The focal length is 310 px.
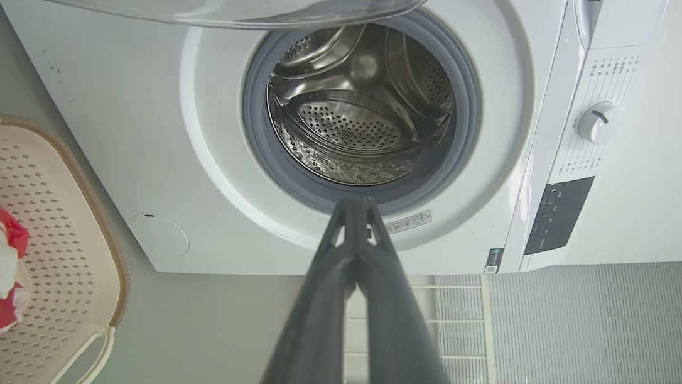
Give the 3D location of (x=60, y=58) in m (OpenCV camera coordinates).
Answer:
(-0.399, -0.189, 0.438)

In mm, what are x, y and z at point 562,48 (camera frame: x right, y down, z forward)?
(276, -180, 356)

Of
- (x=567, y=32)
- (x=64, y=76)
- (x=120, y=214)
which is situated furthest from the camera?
(x=120, y=214)

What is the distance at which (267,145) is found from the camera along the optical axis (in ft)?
1.607

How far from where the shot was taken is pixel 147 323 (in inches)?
26.99

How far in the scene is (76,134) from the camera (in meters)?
0.510

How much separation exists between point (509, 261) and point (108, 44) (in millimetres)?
719

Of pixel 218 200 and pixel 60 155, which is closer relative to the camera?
pixel 60 155

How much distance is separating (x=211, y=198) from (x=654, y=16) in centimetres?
67.9

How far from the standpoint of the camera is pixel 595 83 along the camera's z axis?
378 mm

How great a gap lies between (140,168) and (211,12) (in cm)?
28.8

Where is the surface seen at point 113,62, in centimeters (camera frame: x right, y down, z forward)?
(-31.3, -17.9, 42.9)

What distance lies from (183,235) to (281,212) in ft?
0.663

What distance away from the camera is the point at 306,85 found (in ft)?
1.608

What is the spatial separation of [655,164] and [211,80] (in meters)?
0.707

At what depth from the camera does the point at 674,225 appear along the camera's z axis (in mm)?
523

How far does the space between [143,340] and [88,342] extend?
12.18 inches

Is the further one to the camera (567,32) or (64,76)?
(64,76)

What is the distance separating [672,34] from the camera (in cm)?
34.6

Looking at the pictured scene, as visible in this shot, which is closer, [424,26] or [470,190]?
[424,26]

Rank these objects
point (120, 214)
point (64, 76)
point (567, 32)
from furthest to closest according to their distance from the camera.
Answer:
1. point (120, 214)
2. point (64, 76)
3. point (567, 32)

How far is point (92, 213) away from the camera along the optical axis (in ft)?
1.361

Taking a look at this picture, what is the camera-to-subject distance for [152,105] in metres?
0.456
